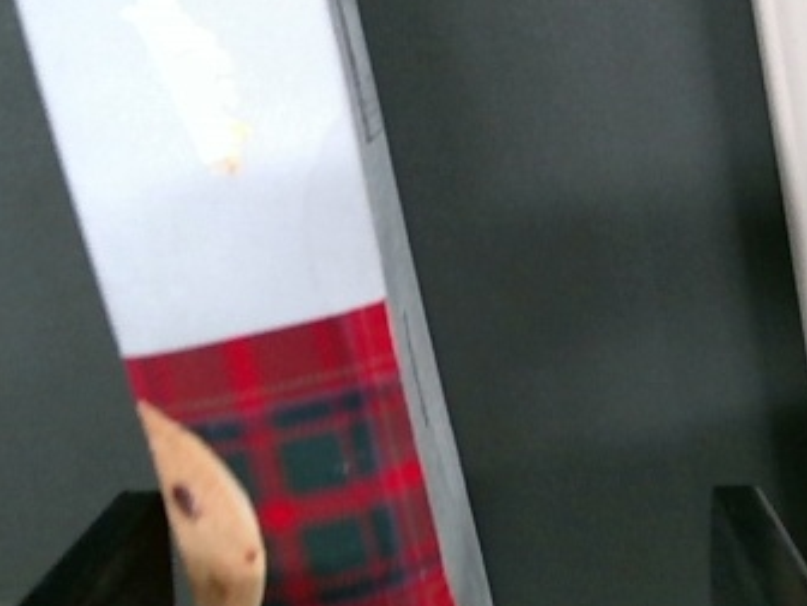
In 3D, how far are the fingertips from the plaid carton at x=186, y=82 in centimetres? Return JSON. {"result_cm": 8.5}
